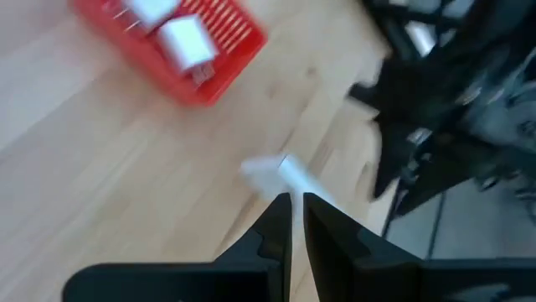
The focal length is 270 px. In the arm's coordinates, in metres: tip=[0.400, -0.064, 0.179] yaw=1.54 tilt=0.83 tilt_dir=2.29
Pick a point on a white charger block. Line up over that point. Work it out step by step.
White charger block: at (185, 36)
Where the gripper would land: (160, 203)
Offset right in the image ≈ 0.004 m
Offset up in the image ≈ 0.155 m
Image right, in the arm's axes = (cos(yaw), sin(yaw)) = (cos(1.54), sin(1.54)) = (0.031, 1.000)
Image up, in the arm's axes = (-sin(yaw), cos(yaw)) = (-1.000, 0.031)
Move = offset right × image right + offset up × image up = 0.004 × (0.031, 1.000) + 0.155 × (-1.000, 0.031) = (-0.155, 0.009) m
Goal = tip + move = (0.400, -0.064) + (-0.155, 0.009) = (0.245, -0.055) m
Distance to move = √((-0.155)² + 0.009²) = 0.155 m
Lined up before moving (within 0.02 m)? 0.155 ≥ 0.02, so no
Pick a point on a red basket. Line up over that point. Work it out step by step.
Red basket: at (239, 38)
Where the gripper would land: (160, 203)
Offset right in the image ≈ 0.059 m
Offset up in the image ≈ 0.171 m
Image right, in the arm's axes = (cos(yaw), sin(yaw)) = (cos(1.54), sin(1.54)) = (0.031, 1.000)
Image up, in the arm's axes = (-sin(yaw), cos(yaw)) = (-1.000, 0.031)
Move = offset right × image right + offset up × image up = 0.059 × (0.031, 1.000) + 0.171 × (-1.000, 0.031) = (-0.169, 0.064) m
Goal = tip + move = (0.400, -0.064) + (-0.169, 0.064) = (0.231, 0.000) m
Distance to move = √((-0.169)² + 0.064²) = 0.181 m
Lined up before moving (within 0.02 m)? 0.181 ≥ 0.02, so no
